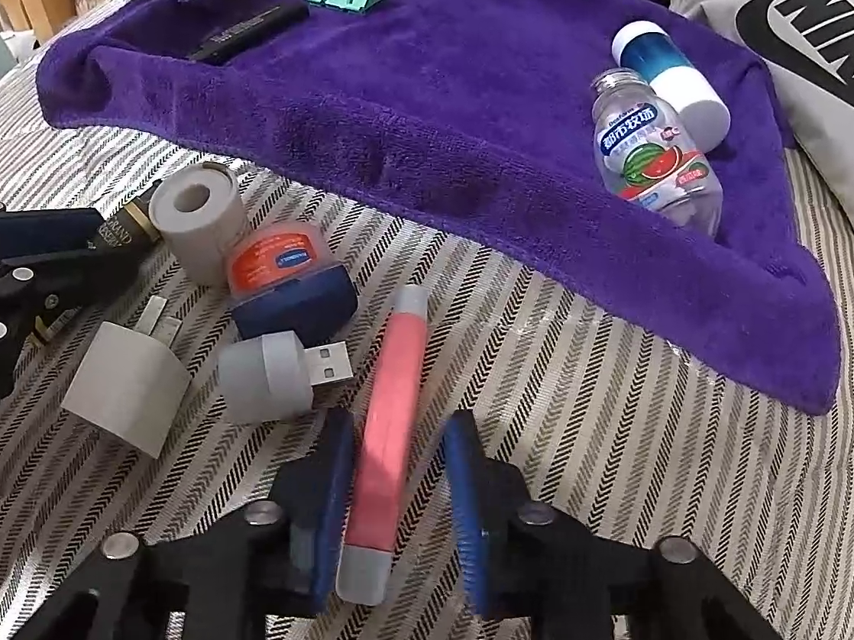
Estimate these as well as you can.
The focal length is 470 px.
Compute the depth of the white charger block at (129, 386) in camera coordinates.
11 cm.
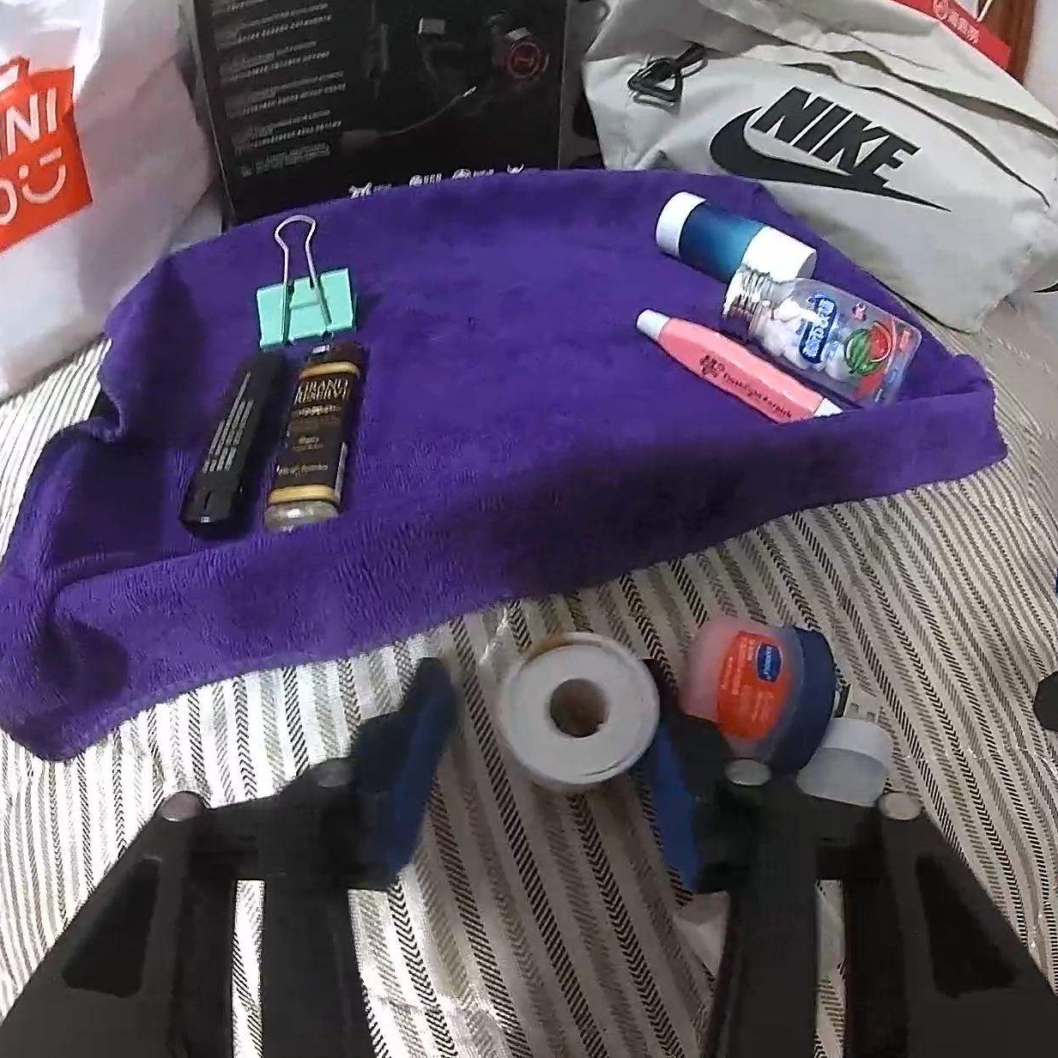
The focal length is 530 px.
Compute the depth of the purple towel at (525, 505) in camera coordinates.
11 cm.
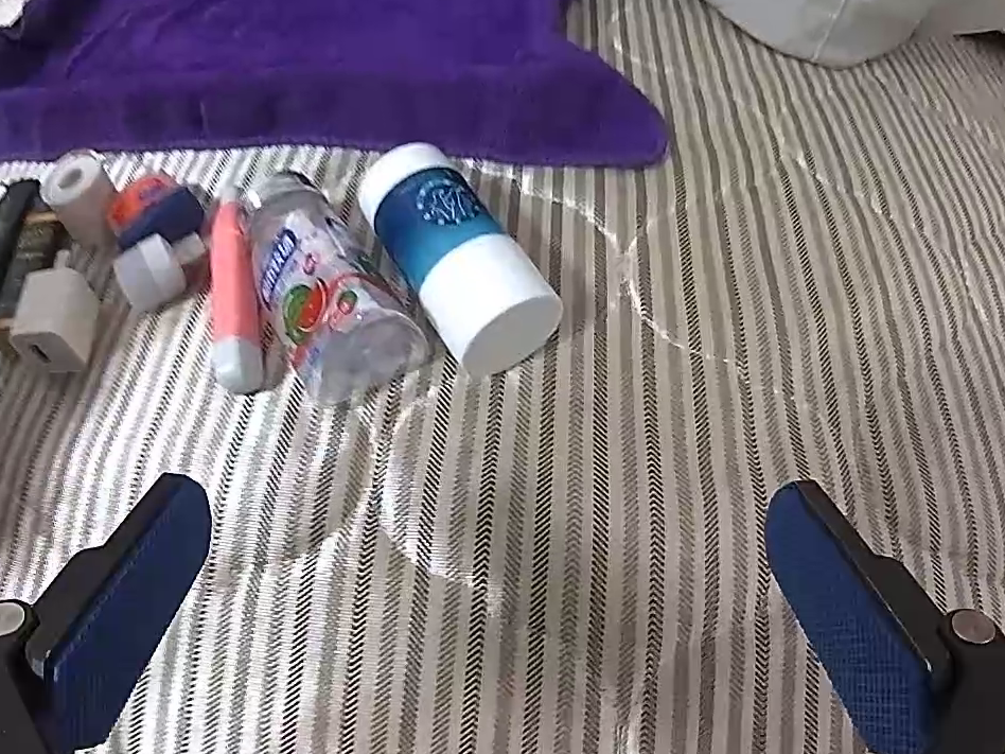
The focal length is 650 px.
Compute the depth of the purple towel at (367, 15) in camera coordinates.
31 cm.
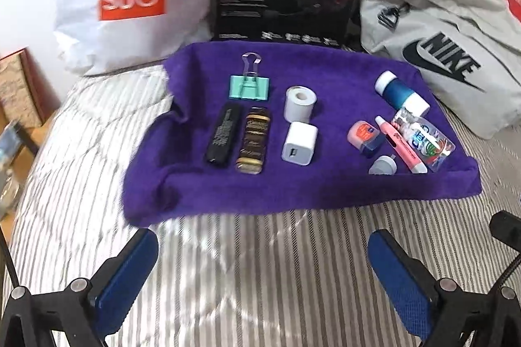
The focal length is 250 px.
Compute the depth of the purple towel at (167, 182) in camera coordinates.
18 cm.
